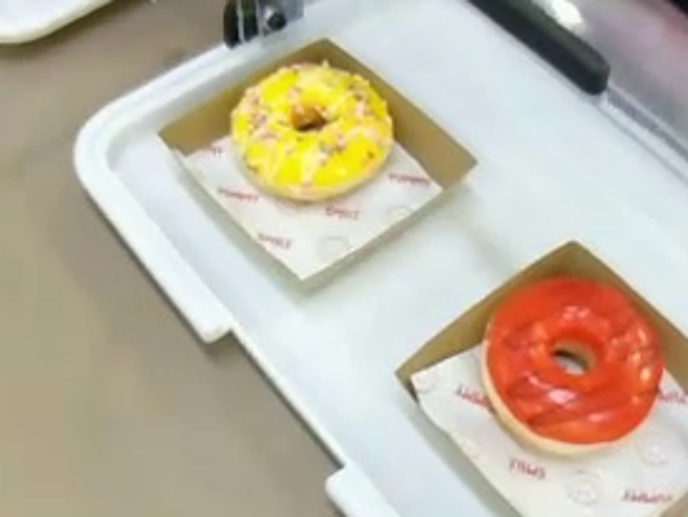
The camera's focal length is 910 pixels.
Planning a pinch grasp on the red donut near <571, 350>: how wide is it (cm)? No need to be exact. 9 centimetres
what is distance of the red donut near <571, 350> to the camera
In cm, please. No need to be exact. 46 centimetres
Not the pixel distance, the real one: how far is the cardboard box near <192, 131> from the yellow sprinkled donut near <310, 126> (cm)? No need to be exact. 7 centimetres
